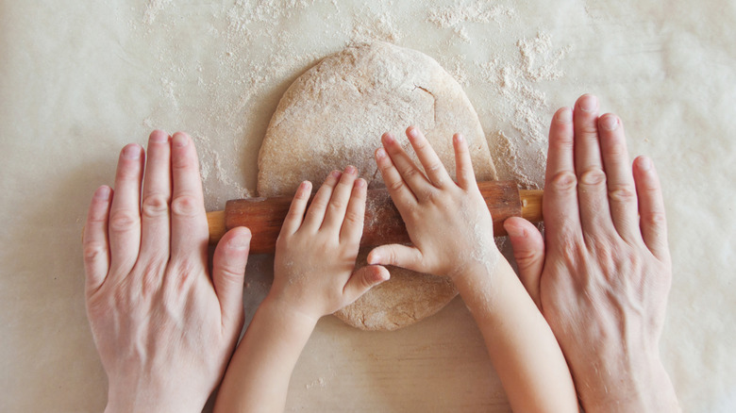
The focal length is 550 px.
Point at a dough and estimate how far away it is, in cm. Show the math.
Pixel: (354, 133)
Edge pixels: (354, 48), (399, 325)
Span in pixels = sqrt((399 - 354)^2 + (325 - 48)^2) = 281 px
True span ≈ 20.7 cm
Distance from the camera = focal length * true span / span in pixels = 550 * 20.7 / 281 = 40.5 cm
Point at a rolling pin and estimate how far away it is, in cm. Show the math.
Pixel: (376, 215)
Edge pixels: (209, 226), (541, 204)
Span in pixels = sqrt((541 - 209)^2 + (226 - 204)^2) = 333 px
True span ≈ 22.7 cm
Distance from the camera = focal length * true span / span in pixels = 550 * 22.7 / 333 = 37.5 cm
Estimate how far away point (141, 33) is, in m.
0.45
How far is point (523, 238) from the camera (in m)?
0.37
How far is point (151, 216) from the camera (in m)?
0.39
